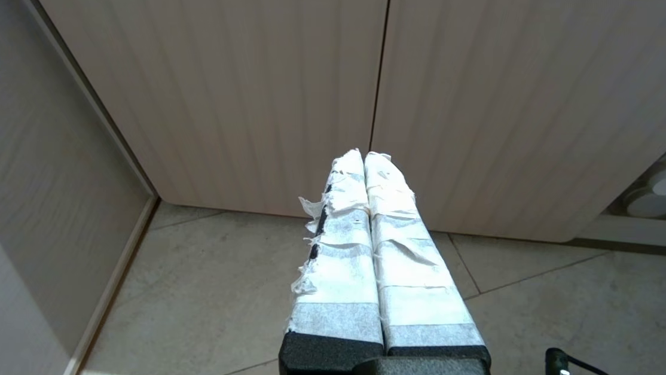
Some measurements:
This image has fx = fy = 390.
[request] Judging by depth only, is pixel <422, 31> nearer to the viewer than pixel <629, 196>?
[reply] yes
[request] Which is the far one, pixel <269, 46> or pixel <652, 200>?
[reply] pixel <652, 200>
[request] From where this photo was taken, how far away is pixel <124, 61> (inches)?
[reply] approximately 21.1 inches
